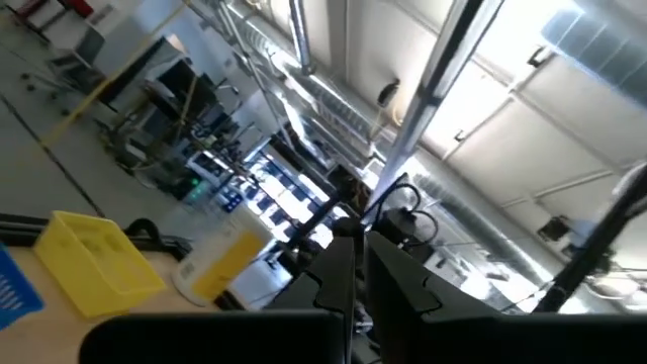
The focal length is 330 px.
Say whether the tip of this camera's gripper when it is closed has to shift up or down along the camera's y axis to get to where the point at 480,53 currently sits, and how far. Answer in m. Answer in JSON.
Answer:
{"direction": "up", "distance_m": 1.104}

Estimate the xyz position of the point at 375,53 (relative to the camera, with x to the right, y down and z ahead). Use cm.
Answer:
(52.9, -141.7, 349.4)

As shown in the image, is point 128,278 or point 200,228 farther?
point 200,228

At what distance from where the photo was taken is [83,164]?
323.5cm

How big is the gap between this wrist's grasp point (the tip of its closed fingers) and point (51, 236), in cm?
49.1

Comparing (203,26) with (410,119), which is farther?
(203,26)

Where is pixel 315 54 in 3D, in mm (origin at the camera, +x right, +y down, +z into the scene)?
(-135, -1728, 4298)

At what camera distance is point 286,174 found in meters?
5.14

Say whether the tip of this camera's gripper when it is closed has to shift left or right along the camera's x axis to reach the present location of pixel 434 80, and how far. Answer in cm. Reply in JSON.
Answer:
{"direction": "right", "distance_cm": 67.3}

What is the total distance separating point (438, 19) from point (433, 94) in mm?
935

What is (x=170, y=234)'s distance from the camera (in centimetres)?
353.9

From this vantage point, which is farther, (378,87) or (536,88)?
(378,87)

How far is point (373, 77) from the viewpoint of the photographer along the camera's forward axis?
3.84 m

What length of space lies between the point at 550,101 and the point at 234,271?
2.86 metres

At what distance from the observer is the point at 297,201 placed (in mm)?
5089

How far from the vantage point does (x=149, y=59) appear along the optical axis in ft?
14.62

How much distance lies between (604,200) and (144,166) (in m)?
5.26

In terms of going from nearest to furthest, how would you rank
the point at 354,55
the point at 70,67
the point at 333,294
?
the point at 333,294
the point at 354,55
the point at 70,67

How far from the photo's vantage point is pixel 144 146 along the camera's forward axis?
4.47m

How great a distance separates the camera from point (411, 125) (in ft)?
8.69

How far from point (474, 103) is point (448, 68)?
1428 mm

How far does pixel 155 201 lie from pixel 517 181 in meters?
4.25

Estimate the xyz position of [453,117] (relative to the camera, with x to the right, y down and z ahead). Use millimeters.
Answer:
(1371, -729, 3517)

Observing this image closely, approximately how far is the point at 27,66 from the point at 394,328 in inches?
229.88

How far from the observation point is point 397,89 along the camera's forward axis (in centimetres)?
370.9

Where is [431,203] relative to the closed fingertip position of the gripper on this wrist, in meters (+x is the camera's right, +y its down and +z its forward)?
(1.490, 0.242, 4.565)

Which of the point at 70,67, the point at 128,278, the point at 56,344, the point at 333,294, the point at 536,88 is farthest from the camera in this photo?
the point at 70,67
